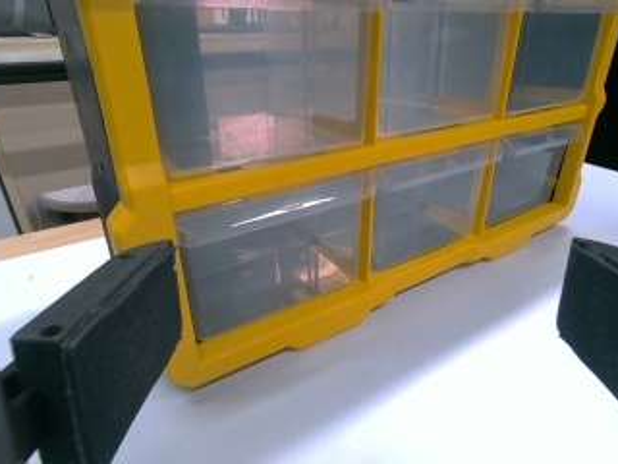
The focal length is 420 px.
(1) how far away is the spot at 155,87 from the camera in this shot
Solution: About 17 cm
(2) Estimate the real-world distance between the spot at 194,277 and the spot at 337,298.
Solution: About 10 cm
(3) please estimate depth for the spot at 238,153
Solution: About 20 cm
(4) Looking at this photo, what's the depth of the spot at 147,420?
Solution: About 22 cm
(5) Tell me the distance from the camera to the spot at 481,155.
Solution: About 30 cm
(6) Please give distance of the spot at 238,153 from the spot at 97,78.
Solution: About 7 cm
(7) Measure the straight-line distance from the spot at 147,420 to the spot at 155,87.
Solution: About 17 cm
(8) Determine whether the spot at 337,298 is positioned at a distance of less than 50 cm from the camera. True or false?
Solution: True
